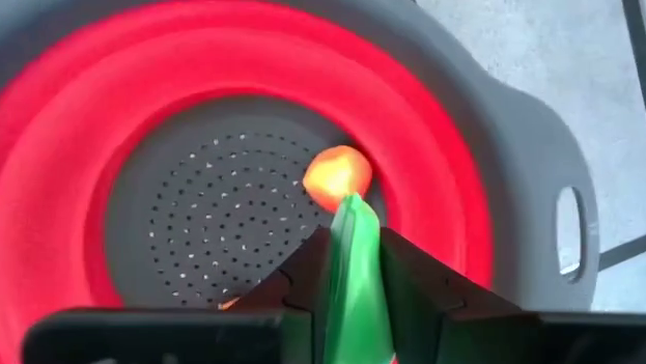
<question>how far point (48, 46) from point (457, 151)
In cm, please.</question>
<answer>13.1</answer>
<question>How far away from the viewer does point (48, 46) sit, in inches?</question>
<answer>3.7</answer>
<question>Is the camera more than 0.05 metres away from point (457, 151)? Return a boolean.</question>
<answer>True</answer>
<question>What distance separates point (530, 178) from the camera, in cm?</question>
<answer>10.8</answer>
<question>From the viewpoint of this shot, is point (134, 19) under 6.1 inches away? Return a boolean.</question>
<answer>True</answer>
